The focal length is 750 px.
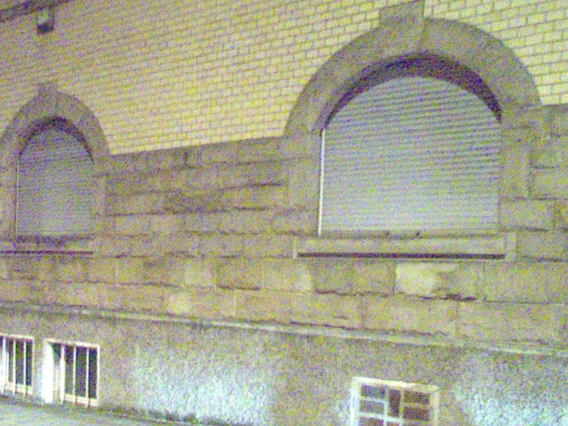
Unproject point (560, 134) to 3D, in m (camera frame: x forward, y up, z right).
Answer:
(6.08, 0.55, 2.02)

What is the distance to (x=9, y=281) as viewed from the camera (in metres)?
9.41

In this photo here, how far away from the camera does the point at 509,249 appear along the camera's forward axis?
616cm

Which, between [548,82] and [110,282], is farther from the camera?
[110,282]

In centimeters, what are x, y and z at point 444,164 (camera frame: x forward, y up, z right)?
(673, 38, 132)

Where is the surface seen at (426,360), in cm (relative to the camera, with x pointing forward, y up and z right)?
(638, -119, 115)

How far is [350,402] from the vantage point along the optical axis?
6.69m

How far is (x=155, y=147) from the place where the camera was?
8249 millimetres

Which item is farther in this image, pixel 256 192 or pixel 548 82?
pixel 256 192

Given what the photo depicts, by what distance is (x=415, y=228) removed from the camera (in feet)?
22.4

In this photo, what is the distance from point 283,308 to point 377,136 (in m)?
1.74

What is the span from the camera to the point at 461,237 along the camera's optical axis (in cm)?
632

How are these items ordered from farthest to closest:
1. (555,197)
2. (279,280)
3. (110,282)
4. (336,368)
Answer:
(110,282) → (279,280) → (336,368) → (555,197)

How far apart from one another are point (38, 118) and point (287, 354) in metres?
4.62

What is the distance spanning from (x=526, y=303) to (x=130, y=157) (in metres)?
4.45

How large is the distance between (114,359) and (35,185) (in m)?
2.76

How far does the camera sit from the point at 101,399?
837cm

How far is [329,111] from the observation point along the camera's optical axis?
732 centimetres

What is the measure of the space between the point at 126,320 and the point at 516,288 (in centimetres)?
409

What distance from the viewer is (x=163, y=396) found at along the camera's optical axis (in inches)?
310

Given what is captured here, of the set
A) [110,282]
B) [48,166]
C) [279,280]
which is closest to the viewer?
[279,280]

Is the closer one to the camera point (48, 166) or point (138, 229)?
point (138, 229)

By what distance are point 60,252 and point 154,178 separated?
1732mm
